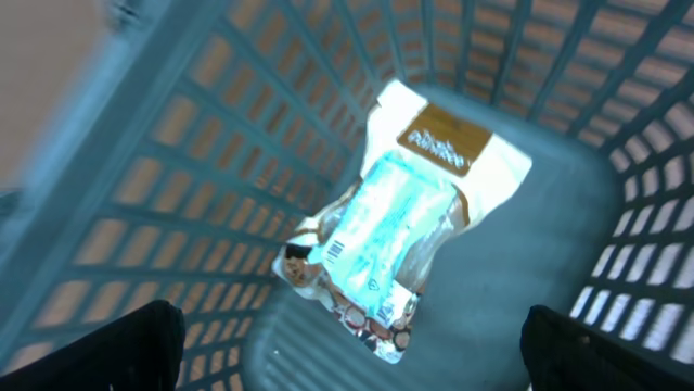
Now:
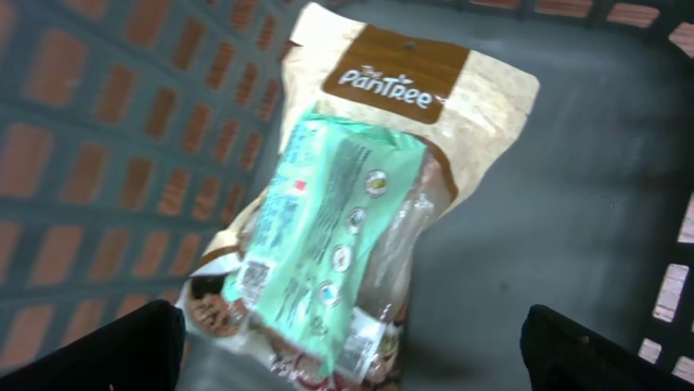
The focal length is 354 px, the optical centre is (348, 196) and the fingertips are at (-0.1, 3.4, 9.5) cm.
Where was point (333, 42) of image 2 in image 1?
[406, 111]
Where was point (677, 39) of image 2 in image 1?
[613, 159]
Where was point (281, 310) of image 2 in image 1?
[349, 272]
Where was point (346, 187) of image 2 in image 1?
[405, 206]
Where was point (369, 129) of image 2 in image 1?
[423, 173]
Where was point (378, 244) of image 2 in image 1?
[415, 244]
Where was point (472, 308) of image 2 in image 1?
[464, 296]
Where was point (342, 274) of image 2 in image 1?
[394, 256]
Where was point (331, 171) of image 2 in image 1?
[397, 194]
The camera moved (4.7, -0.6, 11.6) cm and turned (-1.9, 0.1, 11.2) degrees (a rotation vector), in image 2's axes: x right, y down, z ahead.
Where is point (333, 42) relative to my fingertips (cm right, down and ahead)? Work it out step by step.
Same point in image 1: (406, 111)
Lens distortion: small
Corrected for the turn = (406, 111) rotated by (1.9, -0.1, -11.2) degrees = (387, 89)
Disparity in x = 387 - 333 = 54 px
Pixels from centre = 387 - 348 = 39 px
Depth = (focal length * move right - pixels from centre * move ahead) / disparity = (354 * 4.7 - 39 * 11.6) / 54 = (1663.8 - 452.4) / 54 = 1211.4 / 54 = 22.4 cm
Right of the camera = (x - centre x) * depth / focal length = (333 - 348) * 22.4 / 354 = -0.9 cm
Down from the camera = (y - centre y) * depth / focal length = (42 - 196) * 22.4 / 354 = -9.7 cm
Offset = (right, down, depth) - fingertips = (-0.9, -9.7, 22.4) - (-0.1, 3.4, 9.5) = (-0.8, -13.1, 12.9) cm
If I closed now, would that point be between the fingertips? no
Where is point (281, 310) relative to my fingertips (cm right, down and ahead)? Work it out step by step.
Same point in image 1: (349, 272)
Lens distortion: small
Corrected for the turn = (349, 272) rotated by (1.9, -0.1, -11.2) degrees = (362, 258)
Disparity in x = 362 - 281 = 81 px
Pixels from centre = 362 - 348 = 14 px
Depth = (focal length * move right - pixels from centre * move ahead) / disparity = (354 * 4.7 - 14 * 11.6) / 81 = (1663.8 - 162.4) / 81 = 1501.4 / 81 = 18.5 cm
Right of the camera = (x - centre x) * depth / focal length = (281 - 348) * 18.5 / 354 = -3.5 cm
Down from the camera = (y - centre y) * depth / focal length = (310 - 196) * 18.5 / 354 = 6.0 cm
Offset = (right, down, depth) - fingertips = (-3.5, 6.0, 18.5) - (-0.1, 3.4, 9.5) = (-3.4, 2.6, 9.0) cm
If I closed now, would that point be between the fingertips? no
